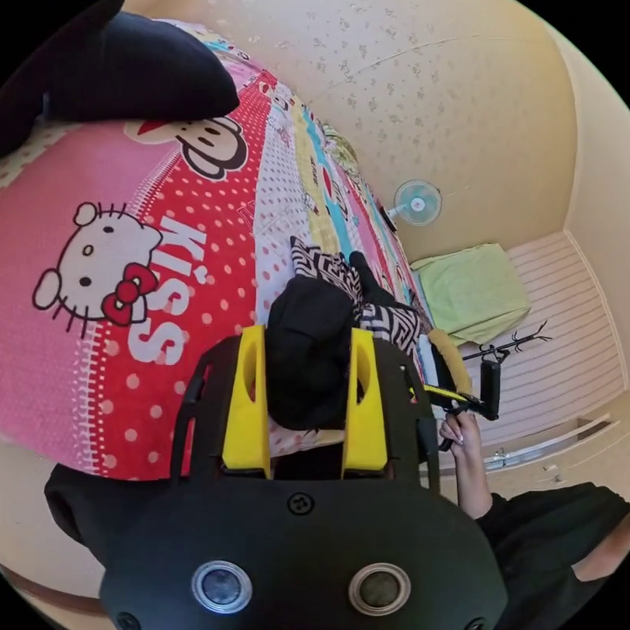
Operator: What's the depth to pixel 354,248? (Unit: centimetres) Tell me briefly.
Robot: 60 cm from the camera.
Operator: Tell me the distance from the viewpoint to pixel 217,242. (Unit: centimetres) Tell me briefly.
Robot: 17 cm.
Operator: Let me know the depth of pixel 370,199. (Unit: centimetres) Tell me briefly.
Robot: It's roughly 142 cm from the lens.
Operator: what depth is pixel 470,349 at
(Unit: centimetres) Tell me briefly.
Robot: Pixel 470,349 sits about 216 cm away.
